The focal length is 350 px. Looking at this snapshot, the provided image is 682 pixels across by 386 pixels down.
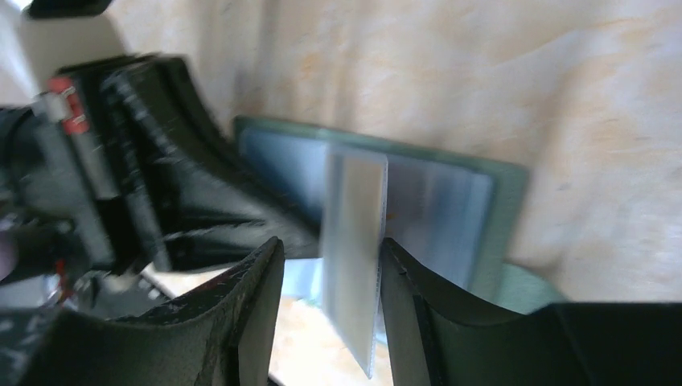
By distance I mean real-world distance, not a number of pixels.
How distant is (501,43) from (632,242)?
0.288 feet

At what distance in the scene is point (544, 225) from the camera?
0.138 metres

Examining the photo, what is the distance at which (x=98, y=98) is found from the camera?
5.11 inches

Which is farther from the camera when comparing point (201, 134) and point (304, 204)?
point (304, 204)

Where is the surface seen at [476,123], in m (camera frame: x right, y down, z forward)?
(0.056, -0.030, 0.145)

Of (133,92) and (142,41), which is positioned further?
(142,41)

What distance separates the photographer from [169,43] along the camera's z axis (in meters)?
0.243

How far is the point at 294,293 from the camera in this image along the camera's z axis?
0.714ft

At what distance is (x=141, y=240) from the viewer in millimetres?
167

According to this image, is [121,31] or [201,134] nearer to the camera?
[201,134]

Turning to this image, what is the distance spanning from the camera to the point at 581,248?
0.434 ft

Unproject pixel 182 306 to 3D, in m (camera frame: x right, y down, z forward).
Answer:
(-0.034, 0.024, 0.075)

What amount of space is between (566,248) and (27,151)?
230 mm

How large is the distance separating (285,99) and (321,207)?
0.212 ft

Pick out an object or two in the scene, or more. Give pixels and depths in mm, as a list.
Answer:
- upright card (354, 233): 163 mm

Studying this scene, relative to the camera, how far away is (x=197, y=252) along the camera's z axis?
0.184 metres

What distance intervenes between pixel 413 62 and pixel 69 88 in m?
0.134

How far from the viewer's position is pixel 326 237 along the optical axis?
18.2 centimetres
